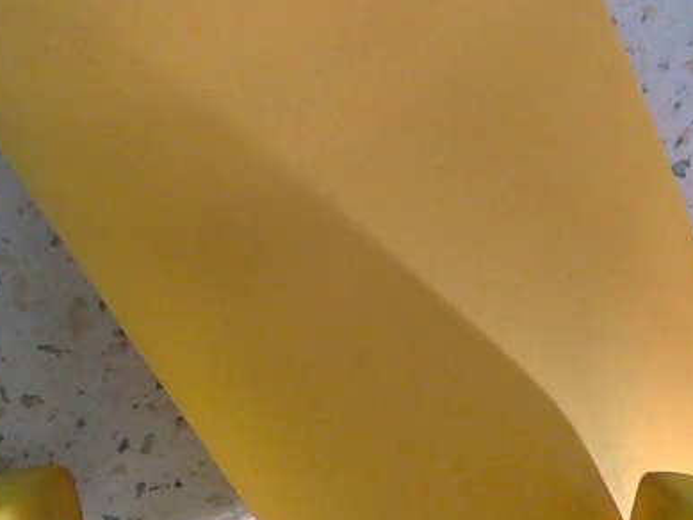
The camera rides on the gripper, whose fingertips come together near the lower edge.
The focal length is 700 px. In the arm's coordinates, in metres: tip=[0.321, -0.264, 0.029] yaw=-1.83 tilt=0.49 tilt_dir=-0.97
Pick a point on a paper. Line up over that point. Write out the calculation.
Paper: pixel (344, 221)
Spot straight below the gripper: (342, 494)
Error right in the picture ≈ 0.000 m
Error up in the picture ≈ 0.038 m
Picture right, in the arm's axes = (cos(yaw), sin(yaw)) = (cos(-1.83), sin(-1.83)) = (-0.256, -0.967)
Picture up, in the arm's axes = (-sin(yaw), cos(yaw)) = (0.967, -0.256)
Move = error right × picture right + error up × picture up = 0.000 × (-0.256, -0.967) + 0.038 × (0.967, -0.256) = (0.037, -0.010) m
Goal = tip + move = (0.321, -0.264) + (0.037, -0.010) = (0.358, -0.274) m
Distance to move = √(0.037² + (-0.010)²) = 0.038 m
Lined up already (within 0.02 m)? 0.038 ≥ 0.02, so no
